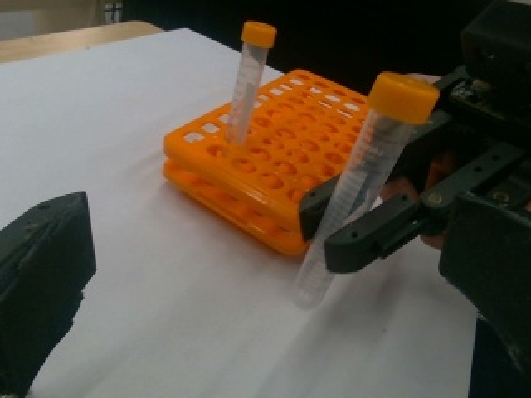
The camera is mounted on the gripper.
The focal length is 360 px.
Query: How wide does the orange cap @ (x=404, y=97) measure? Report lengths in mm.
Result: around 20 millimeters
